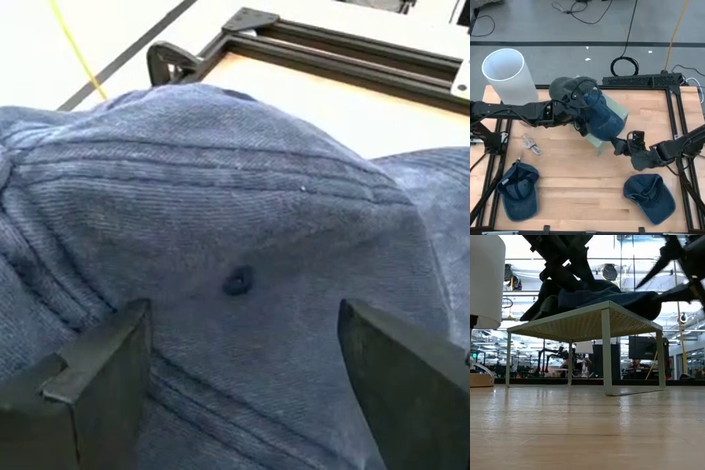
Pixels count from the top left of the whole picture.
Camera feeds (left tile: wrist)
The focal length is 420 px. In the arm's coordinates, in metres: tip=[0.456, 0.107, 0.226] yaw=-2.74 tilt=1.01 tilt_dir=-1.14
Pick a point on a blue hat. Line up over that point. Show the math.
Blue hat: pixel (227, 261)
Going straight down, the gripper lands at: (243, 324)
Gap right in the image ~ -0.003 m
Gap up in the image ~ 0.010 m
Image right, in the arm's axes = (cos(yaw), sin(yaw)) = (cos(-2.74), sin(-2.74)) = (-0.920, -0.391)
Image up, in the arm's axes = (-sin(yaw), cos(yaw)) = (0.391, -0.920)
Move = gap right * image right + gap up * image up = -0.003 * (-0.920, -0.391) + 0.010 * (0.391, -0.920) = (0.007, -0.008) m
New position = tip + move = (0.456, 0.107) + (0.007, -0.008) = (0.463, 0.099) m
Distance to move = sqrt(0.007**2 + (-0.008)**2) = 0.011 m
Lined up already (within 0.02 m)? 0.011 < 0.02, so yes
